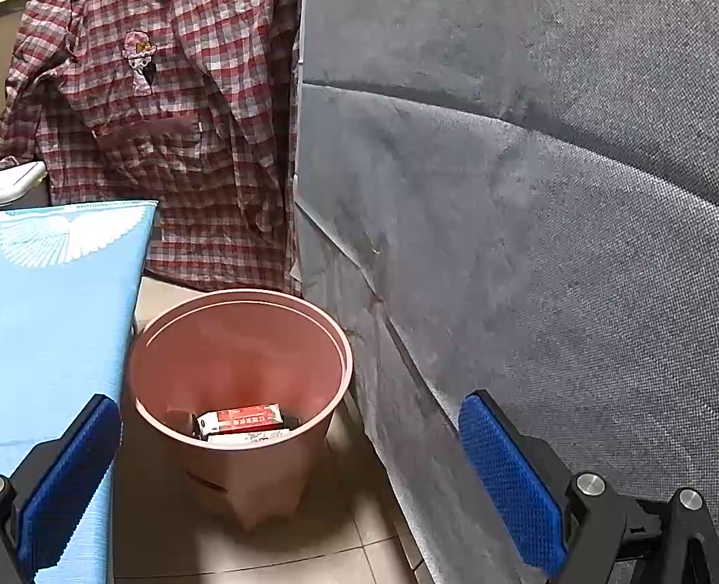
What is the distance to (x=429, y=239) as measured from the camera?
0.969 feet

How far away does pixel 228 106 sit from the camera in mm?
680

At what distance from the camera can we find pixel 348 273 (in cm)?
49.0

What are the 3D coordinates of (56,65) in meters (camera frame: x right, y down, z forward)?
(-0.682, -0.541, 0.678)

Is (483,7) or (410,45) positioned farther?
(410,45)

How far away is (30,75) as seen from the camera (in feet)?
2.11

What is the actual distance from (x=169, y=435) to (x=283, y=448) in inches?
4.20

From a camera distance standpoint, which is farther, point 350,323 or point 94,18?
point 94,18

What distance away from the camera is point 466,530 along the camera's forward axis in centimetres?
26.3

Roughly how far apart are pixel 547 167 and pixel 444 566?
29.9 centimetres

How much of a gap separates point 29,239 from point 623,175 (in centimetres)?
73.8

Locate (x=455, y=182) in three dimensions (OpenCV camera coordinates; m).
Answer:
(0.062, -0.068, 0.254)

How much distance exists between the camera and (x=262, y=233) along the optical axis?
2.643ft

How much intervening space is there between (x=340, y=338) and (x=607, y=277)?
0.36 meters

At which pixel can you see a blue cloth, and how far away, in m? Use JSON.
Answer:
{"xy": [3, 341], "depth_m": 0.329}

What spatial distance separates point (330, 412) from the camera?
0.39m

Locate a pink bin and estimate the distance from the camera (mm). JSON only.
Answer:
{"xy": [240, 354], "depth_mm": 576}

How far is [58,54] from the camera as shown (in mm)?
665
